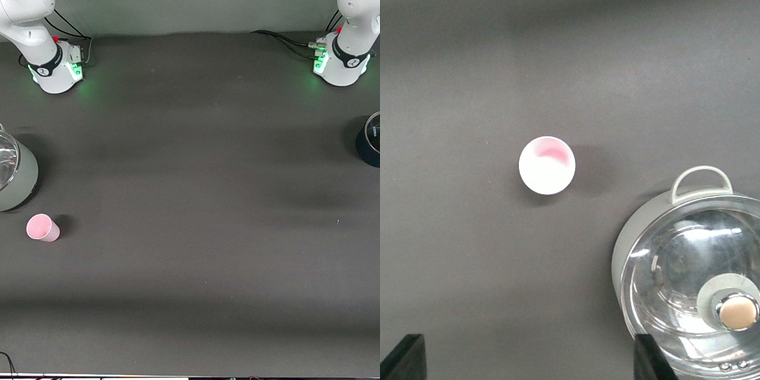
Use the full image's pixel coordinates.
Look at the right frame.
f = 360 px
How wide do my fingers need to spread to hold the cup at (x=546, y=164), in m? 0.080 m
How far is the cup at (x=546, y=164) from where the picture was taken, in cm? 52.3 cm
